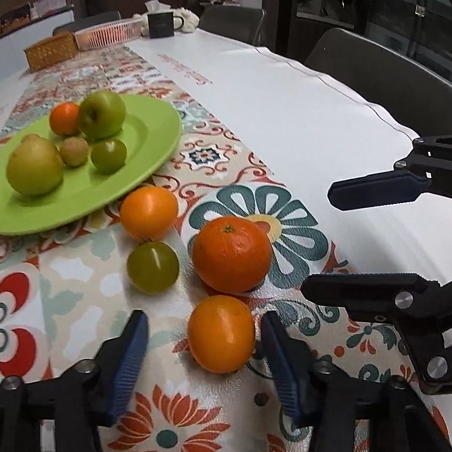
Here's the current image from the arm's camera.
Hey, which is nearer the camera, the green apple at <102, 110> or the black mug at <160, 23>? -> The green apple
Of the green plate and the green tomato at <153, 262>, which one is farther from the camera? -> The green plate
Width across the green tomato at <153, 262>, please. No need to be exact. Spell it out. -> Three centimetres
